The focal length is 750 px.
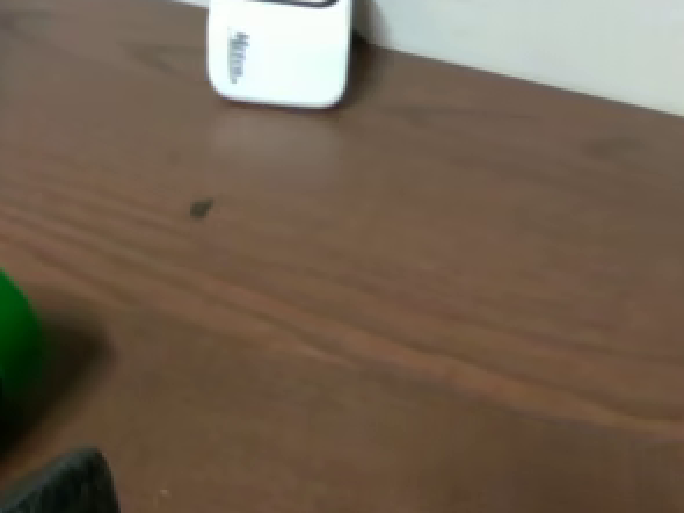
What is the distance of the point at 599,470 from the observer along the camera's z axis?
28.1cm

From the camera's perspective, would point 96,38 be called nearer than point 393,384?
No

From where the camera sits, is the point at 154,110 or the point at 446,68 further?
the point at 446,68

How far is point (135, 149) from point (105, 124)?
3.5cm

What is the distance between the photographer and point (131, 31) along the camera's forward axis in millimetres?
587

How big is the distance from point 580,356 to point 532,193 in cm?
13.7

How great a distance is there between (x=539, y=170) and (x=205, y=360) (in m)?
0.246

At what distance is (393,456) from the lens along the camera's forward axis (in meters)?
0.286

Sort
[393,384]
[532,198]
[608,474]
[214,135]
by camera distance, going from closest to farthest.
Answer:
[608,474] → [393,384] → [532,198] → [214,135]

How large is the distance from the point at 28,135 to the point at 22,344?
218mm

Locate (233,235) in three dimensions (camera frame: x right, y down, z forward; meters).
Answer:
(-0.052, -0.011, 0.393)

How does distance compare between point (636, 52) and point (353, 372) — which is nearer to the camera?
point (353, 372)

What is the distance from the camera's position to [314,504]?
268 millimetres

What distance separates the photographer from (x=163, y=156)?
0.449 meters

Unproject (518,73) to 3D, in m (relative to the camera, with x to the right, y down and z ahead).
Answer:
(0.138, -0.144, 0.572)

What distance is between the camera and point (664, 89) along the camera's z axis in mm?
536

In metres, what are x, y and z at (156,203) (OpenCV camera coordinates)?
(-0.093, -0.028, 0.412)

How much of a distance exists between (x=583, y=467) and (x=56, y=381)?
0.671ft

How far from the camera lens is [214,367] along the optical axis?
1.048 ft

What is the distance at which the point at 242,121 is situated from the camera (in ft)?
1.599

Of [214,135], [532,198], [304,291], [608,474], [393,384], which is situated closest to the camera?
[608,474]

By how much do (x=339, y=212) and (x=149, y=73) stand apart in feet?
0.658

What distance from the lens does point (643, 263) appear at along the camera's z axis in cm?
38.8
